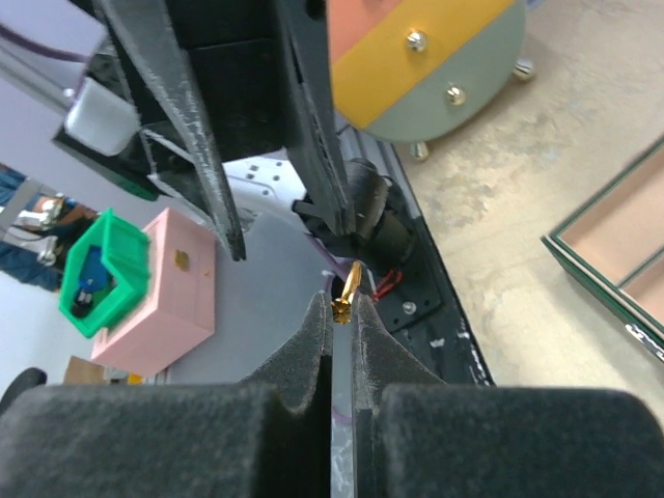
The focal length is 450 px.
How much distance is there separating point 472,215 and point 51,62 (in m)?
0.573

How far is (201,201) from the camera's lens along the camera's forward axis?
7.14 inches

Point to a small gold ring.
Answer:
(349,294)

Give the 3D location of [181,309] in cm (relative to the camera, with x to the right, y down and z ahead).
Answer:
(-23.0, 9.3, 69.5)

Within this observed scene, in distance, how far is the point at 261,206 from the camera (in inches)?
18.81

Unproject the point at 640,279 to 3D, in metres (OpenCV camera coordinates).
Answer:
(0.209, 0.021, 0.295)

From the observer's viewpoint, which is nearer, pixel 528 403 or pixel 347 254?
pixel 528 403

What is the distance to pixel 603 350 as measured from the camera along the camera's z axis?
1.122 ft

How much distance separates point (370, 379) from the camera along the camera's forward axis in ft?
0.255

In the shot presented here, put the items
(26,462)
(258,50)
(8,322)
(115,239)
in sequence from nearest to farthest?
(26,462) < (258,50) < (115,239) < (8,322)

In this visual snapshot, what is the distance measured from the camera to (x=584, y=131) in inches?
17.40

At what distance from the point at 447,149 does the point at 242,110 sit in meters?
0.420

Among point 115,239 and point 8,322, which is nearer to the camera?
point 115,239

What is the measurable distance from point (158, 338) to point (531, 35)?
0.679 meters

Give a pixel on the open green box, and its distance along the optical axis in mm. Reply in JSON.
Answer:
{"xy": [584, 278], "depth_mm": 322}

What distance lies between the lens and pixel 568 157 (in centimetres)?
44.2

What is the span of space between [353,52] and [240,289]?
419 mm

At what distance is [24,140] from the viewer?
75.4 cm

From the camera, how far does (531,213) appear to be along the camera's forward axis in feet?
1.447
